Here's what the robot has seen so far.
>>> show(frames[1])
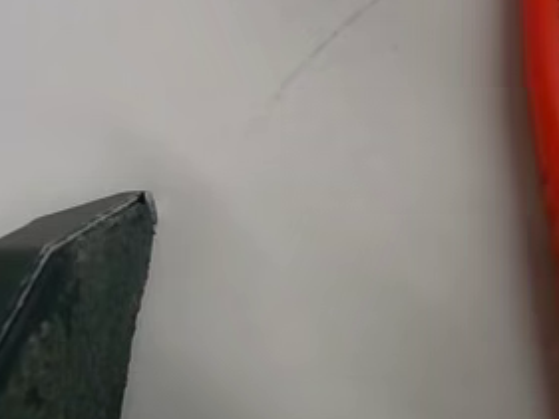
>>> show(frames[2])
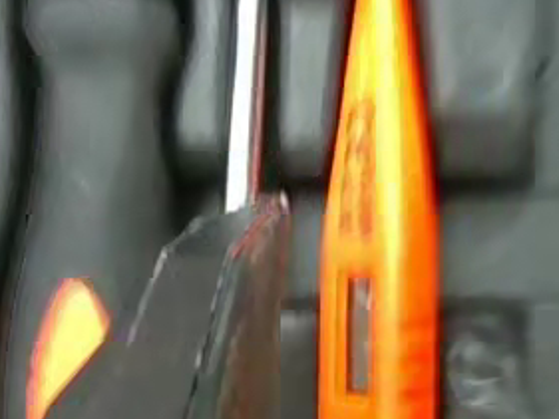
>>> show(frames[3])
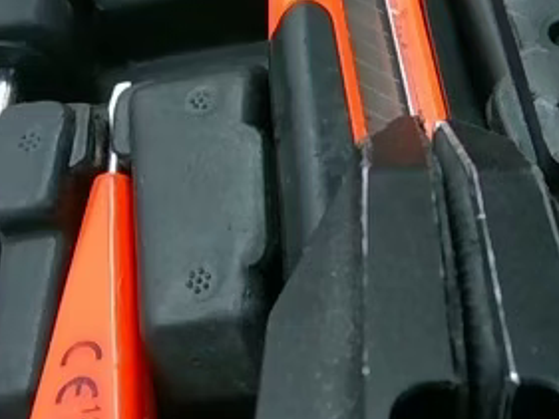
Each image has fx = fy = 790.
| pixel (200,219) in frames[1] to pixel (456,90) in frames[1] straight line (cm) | 3.8 |
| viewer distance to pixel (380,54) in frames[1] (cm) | 10.7 |
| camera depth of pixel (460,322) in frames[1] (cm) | 9.9 |
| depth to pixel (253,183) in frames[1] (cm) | 10.6 |
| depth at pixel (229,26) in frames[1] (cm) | 11.2 |
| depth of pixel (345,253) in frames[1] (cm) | 10.3 |
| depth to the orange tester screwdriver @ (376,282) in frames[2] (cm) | 11.4 |
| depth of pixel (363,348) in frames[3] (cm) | 6.0 |
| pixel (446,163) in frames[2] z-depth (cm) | 11.9 |
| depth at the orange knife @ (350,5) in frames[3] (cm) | 12.4 |
